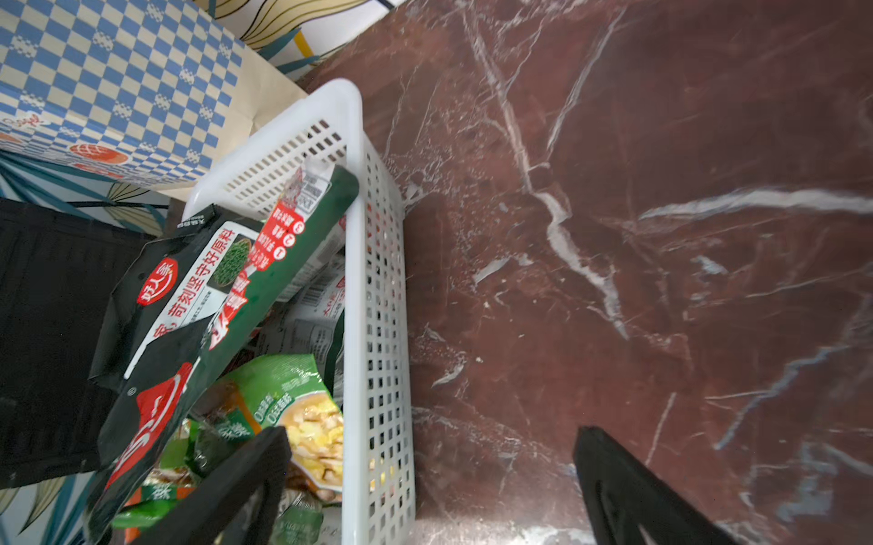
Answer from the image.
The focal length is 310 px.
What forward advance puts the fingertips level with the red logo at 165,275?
199 mm.
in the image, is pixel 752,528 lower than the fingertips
Yes.
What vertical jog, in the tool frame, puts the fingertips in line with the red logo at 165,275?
51 mm down.
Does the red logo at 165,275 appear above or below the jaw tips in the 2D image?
Above.
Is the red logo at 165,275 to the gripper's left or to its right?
Left.
